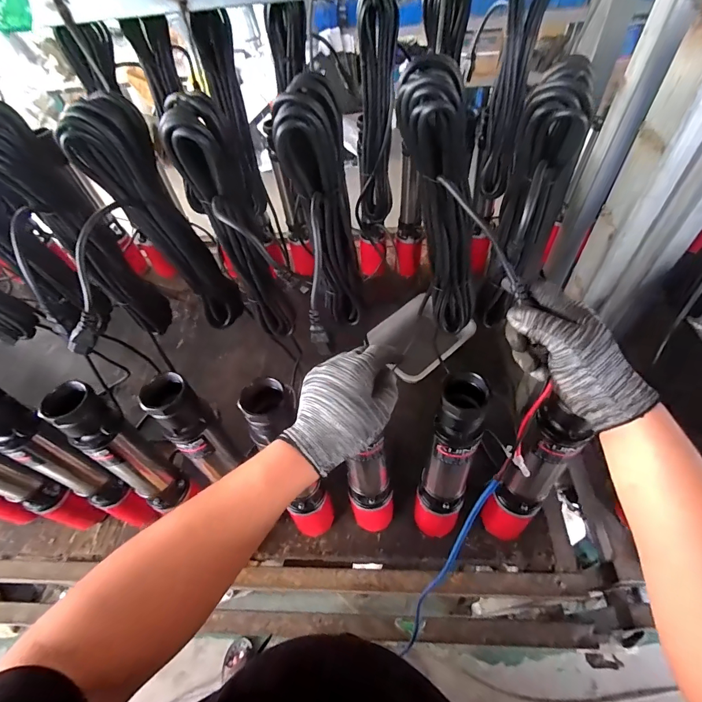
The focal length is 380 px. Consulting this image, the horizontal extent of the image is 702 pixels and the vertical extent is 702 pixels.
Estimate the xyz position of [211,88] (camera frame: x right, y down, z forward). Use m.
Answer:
(-0.232, -0.437, 0.640)

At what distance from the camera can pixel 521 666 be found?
49.04 inches

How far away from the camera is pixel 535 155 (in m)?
0.37

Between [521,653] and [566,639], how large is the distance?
0.85m

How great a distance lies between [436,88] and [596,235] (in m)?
0.35

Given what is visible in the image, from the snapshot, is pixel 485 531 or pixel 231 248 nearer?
pixel 231 248

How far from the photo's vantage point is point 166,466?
64.0 centimetres

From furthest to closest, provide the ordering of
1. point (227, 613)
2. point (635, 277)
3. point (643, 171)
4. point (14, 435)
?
point (227, 613) > point (635, 277) > point (14, 435) > point (643, 171)

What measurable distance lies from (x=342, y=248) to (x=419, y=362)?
19.11 inches

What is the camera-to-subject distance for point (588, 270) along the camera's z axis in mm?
555

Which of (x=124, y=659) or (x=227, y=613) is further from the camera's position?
(x=227, y=613)

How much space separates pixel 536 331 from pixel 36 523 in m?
1.02

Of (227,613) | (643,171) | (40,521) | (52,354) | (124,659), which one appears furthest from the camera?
(52,354)

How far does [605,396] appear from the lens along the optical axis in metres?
0.33

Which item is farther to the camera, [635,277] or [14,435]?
[635,277]

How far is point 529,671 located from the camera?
1238 millimetres

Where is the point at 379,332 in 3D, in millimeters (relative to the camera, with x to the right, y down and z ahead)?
(75, -49, 1007)

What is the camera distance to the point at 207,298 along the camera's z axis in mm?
588

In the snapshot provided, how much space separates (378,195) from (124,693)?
787 millimetres

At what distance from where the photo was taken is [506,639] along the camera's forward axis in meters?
0.66

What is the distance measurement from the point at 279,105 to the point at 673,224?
0.54 metres

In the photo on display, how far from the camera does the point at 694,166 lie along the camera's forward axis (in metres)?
0.49

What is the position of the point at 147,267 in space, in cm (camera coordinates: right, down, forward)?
(-68.6, -28.1, 129.0)
